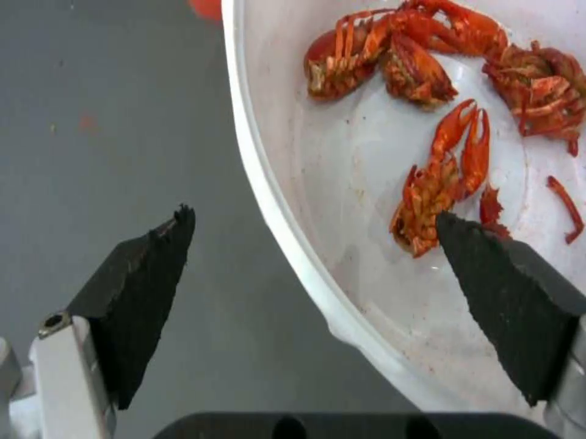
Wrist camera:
How far is the crayfish shells at pixel (439, 182) from the mat at pixel (91, 122)? Answer: approx. 0.217 metres
farther from camera: the mat at pixel (91, 122) or the crayfish shells at pixel (439, 182)? Answer: the mat
How far off is the spot at (133, 128) from whoever took this picture? Answer: approx. 0.194 metres
How far does the spot at (5, 296) lie from the point of view of this shot? Answer: approx. 0.171 metres
The spot at (5, 114) — depth? Answer: approx. 0.196 metres
Depth to the spot at (378, 260), please. Answer: approx. 0.175 metres
